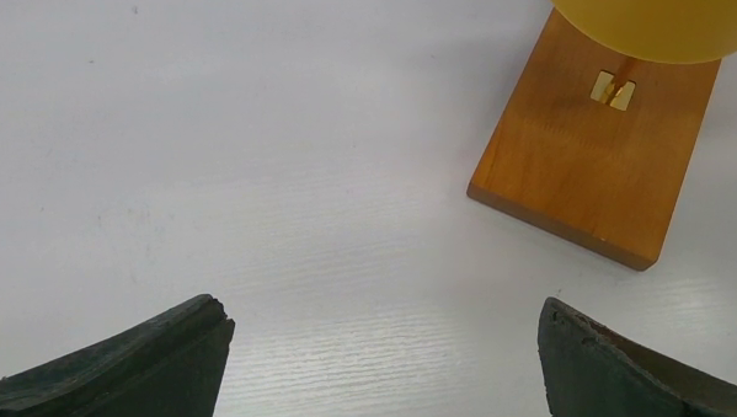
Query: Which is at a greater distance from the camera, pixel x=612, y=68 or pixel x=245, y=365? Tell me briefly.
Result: Pixel x=612, y=68 sits farther back.
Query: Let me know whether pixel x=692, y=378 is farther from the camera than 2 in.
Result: yep
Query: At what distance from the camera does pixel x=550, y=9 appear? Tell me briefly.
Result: Roughly 16 in from the viewpoint.
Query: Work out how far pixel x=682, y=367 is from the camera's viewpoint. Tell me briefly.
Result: 4 in or so.
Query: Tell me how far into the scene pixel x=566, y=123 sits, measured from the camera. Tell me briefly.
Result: The depth is 13 in.
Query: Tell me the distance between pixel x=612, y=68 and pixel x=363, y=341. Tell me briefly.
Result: Best guess: 10 in.
